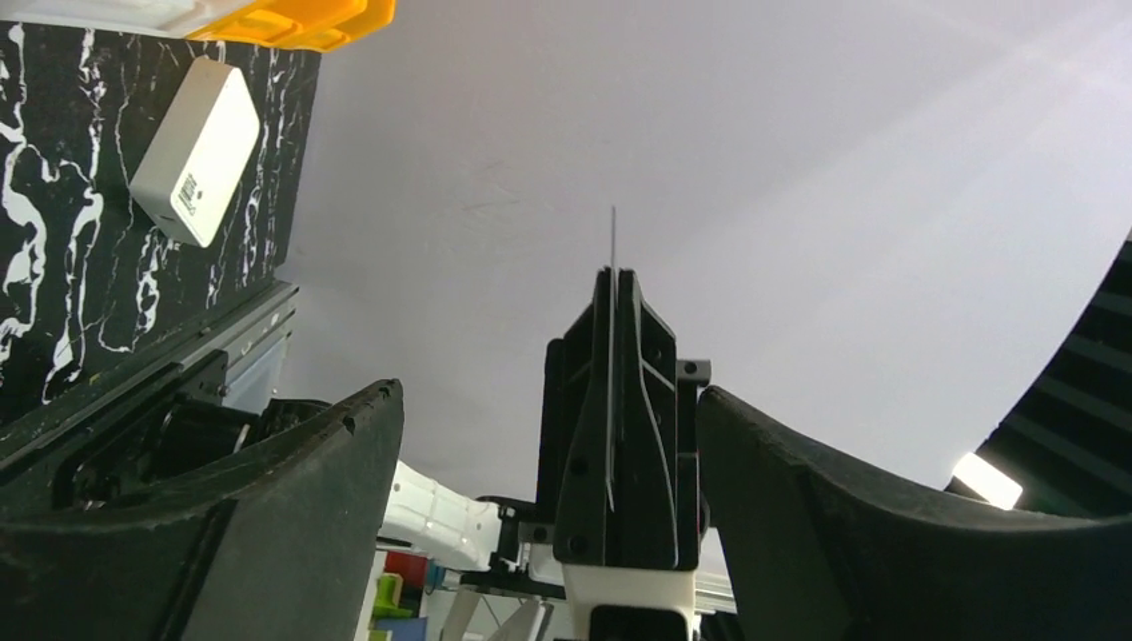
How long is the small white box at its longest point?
approximately 11.0 cm
